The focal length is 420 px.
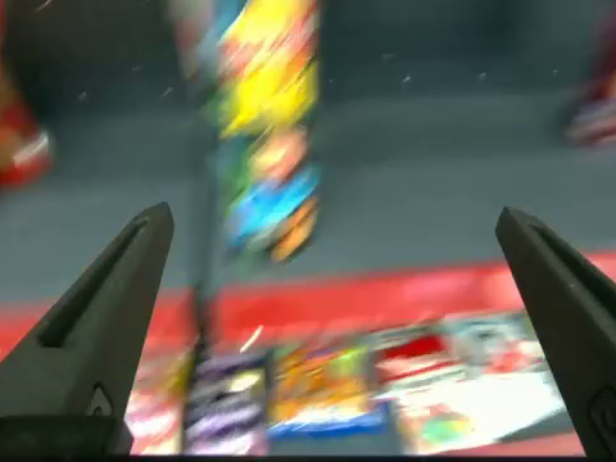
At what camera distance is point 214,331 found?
29.4cm

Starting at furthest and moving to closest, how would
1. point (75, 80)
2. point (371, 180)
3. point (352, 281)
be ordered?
point (75, 80) → point (371, 180) → point (352, 281)

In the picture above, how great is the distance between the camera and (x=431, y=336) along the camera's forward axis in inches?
27.17

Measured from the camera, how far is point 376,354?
68.0cm

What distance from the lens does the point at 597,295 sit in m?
0.09

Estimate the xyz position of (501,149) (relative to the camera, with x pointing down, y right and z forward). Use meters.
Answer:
(-0.083, 0.199, 0.436)

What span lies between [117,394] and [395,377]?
24.30 inches

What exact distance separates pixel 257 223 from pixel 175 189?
129mm

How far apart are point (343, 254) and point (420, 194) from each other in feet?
0.35

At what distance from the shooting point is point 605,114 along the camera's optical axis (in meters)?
0.44

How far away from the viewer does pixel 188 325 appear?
291 mm

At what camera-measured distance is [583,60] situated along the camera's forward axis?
1.795 feet

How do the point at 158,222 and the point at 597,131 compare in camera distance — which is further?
the point at 597,131

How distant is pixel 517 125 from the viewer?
1.571 feet

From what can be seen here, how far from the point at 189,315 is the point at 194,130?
239 mm

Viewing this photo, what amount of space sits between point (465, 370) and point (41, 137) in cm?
63.8

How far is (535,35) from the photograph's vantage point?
0.52 m

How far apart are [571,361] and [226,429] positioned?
1.951 ft

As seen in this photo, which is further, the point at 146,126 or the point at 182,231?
the point at 146,126

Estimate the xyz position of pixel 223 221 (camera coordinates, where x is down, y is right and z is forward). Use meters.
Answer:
(-0.007, -0.069, 0.344)

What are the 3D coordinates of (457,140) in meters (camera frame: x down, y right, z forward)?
(-0.095, 0.158, 0.449)

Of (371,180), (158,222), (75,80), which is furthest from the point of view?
(75,80)
